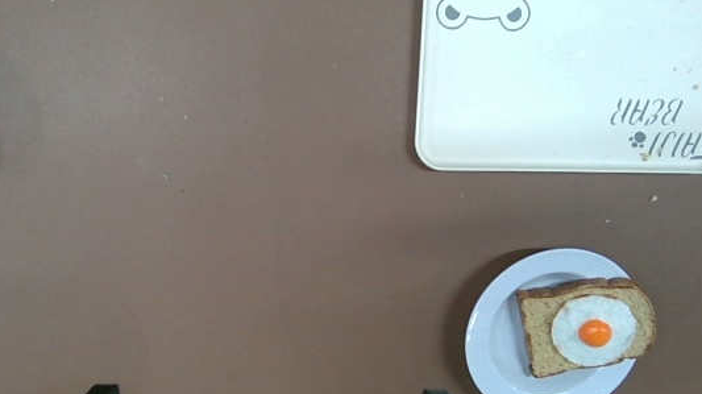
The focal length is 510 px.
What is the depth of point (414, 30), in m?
0.559
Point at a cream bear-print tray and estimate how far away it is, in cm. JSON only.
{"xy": [570, 44], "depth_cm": 56.8}
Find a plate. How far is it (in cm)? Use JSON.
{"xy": [494, 343], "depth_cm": 61.9}
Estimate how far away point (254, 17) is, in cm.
54.8
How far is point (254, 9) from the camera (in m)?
0.547
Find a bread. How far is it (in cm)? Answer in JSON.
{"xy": [541, 305], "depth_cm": 58.3}
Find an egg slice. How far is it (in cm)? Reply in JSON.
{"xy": [594, 327], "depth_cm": 58.0}
